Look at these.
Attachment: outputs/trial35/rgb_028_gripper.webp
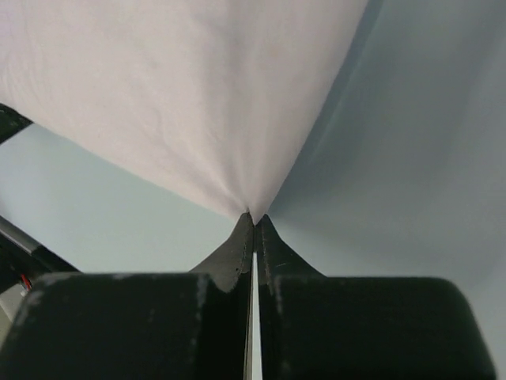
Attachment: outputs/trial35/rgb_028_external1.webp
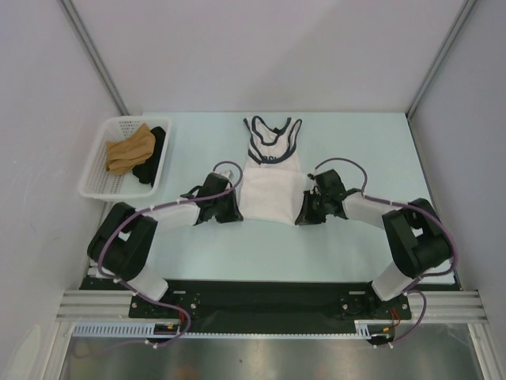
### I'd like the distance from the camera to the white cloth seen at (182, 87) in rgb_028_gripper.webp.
~18.1 cm

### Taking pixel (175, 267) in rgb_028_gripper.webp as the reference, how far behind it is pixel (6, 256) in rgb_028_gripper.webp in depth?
~17.7 cm

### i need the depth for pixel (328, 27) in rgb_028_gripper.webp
~12.1 cm

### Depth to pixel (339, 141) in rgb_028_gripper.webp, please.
~13.0 cm

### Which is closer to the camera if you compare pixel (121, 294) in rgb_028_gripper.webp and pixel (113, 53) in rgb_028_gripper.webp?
pixel (121, 294) in rgb_028_gripper.webp

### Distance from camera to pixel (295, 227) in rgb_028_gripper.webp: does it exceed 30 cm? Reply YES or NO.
NO

